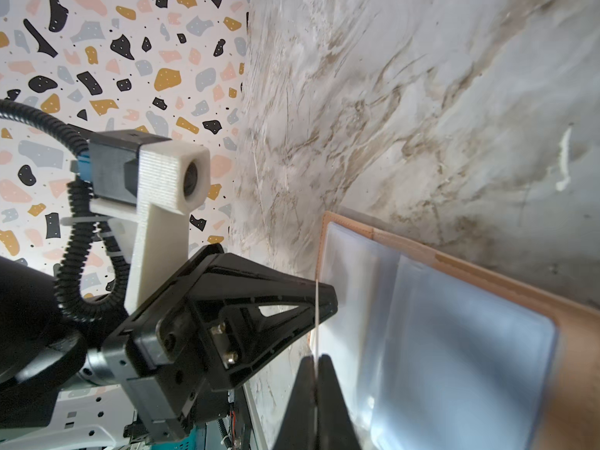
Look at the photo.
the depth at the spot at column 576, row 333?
About 66 mm

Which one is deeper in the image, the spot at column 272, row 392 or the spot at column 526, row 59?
The spot at column 272, row 392

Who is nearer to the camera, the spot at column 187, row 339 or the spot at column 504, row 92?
The spot at column 504, row 92

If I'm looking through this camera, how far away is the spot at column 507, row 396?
About 79 mm

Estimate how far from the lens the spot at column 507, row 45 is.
About 92 mm

